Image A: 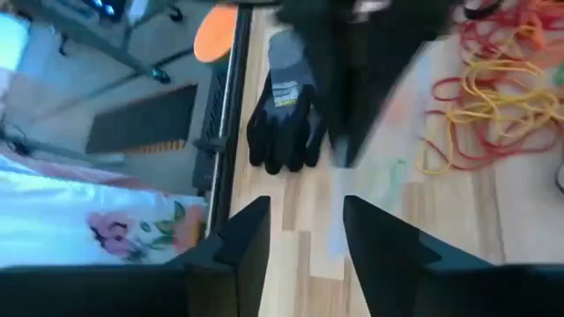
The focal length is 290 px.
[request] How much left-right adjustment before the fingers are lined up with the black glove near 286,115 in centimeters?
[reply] Roughly 0.7 centimeters left.
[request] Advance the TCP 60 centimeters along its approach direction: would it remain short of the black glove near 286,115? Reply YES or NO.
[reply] NO
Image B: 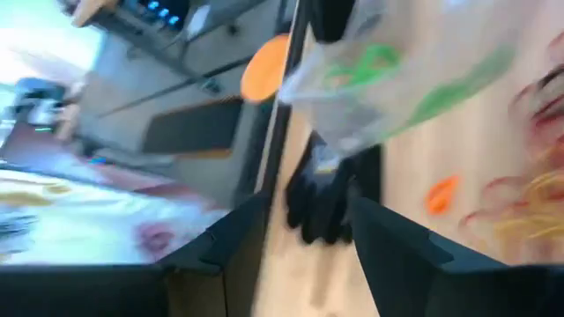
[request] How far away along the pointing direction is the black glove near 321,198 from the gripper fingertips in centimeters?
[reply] I'd say 24.7 centimeters.
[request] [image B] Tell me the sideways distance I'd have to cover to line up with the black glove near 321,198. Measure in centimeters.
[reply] Estimate: 4.0 centimeters right.
